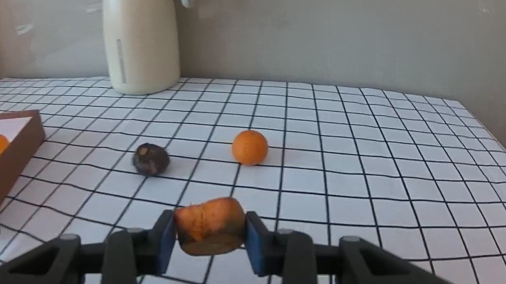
Prompt: Would the mandarin seen at (249, 147) have to move rightward in the image to sit directly above or below the dark fruit seen at (150, 160)? Answer in JSON.
Response: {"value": "no"}

Prompt: Turn the image a quarter turn counterclockwise. Which of the brown fruit seen at (212, 226) or the mandarin seen at (249, 147) would then be further right? Answer in JSON.
Response: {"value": "the brown fruit"}

Prompt: If a tool must reach the mandarin seen at (249, 147) from the side facing the dark fruit seen at (150, 160), is that left or right, from the camera's view? Answer in JSON.
Response: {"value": "left"}

Prompt: Ranking the objects by how close they appear to the image's bottom edge, closest first, does the brown fruit seen at (212, 226) rank above the dark fruit seen at (150, 160)? Answer in JSON.
Response: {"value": "yes"}

Prompt: If someone denied that the dark fruit seen at (150, 160) is farther from the camera than the brown fruit seen at (212, 226), would they be wrong or right? Answer in JSON.
Response: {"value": "wrong"}

